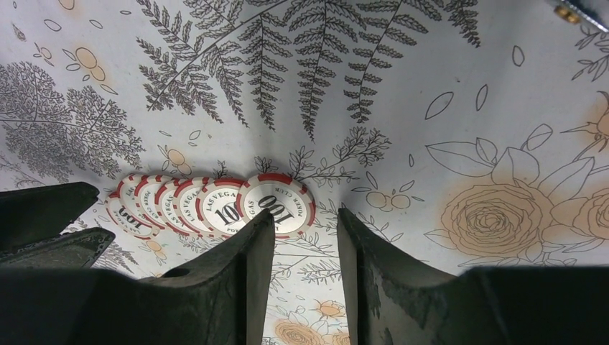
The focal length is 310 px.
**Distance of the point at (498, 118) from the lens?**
approximately 10.5 cm

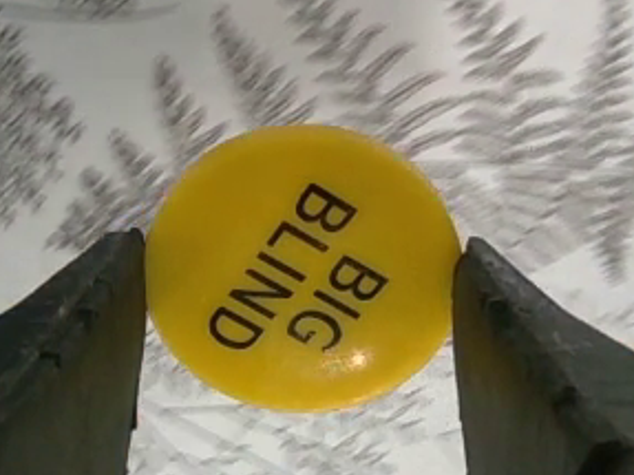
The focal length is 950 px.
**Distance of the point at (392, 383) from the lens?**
approximately 15.6 cm

